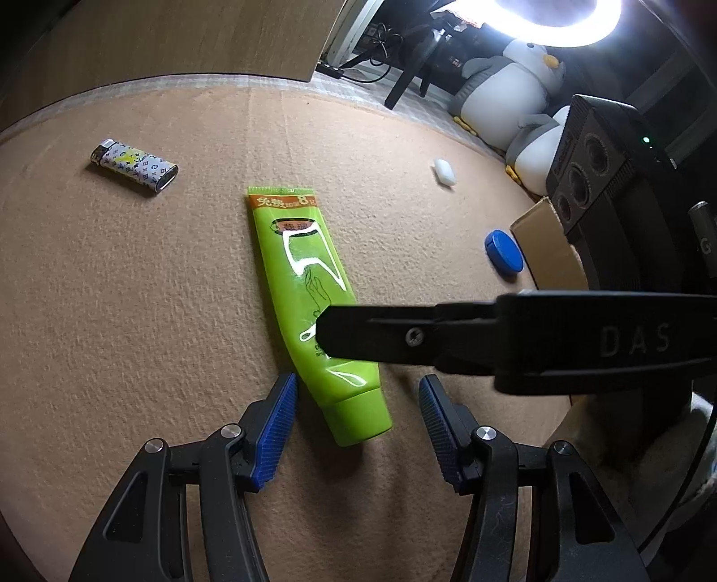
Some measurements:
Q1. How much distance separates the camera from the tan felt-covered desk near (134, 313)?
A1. 0.101 m.

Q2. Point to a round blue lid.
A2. (503, 256)

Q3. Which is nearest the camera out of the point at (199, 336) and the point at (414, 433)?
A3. The point at (199, 336).

